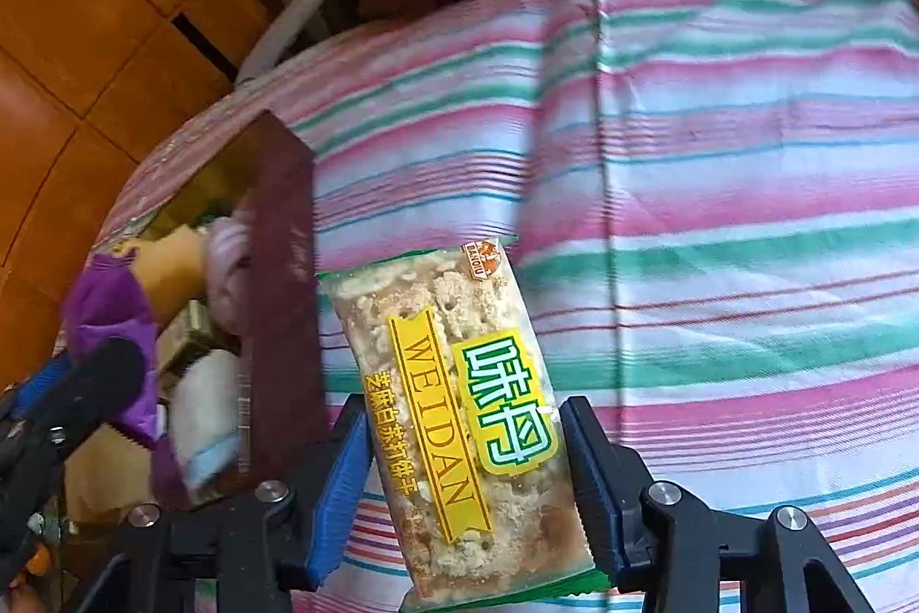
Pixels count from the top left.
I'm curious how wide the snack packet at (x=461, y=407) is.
0.047 m.
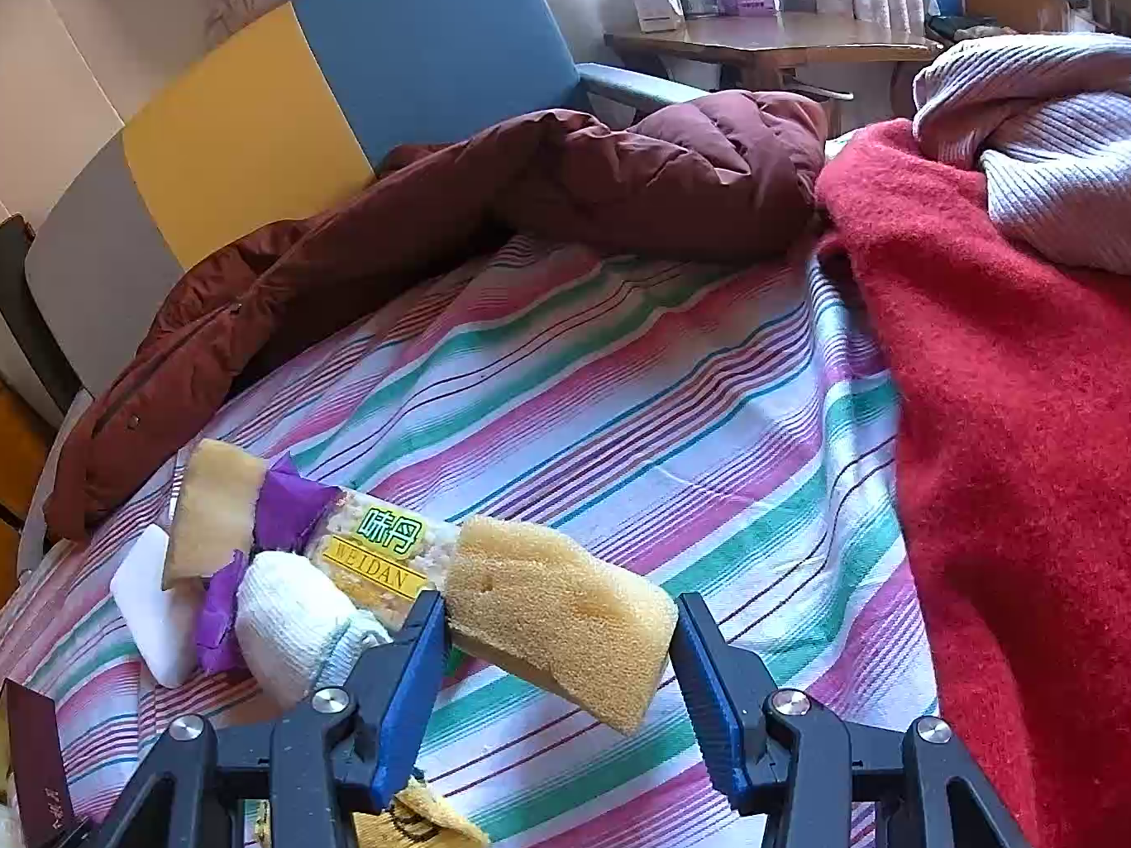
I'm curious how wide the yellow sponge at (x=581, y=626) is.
0.030 m.
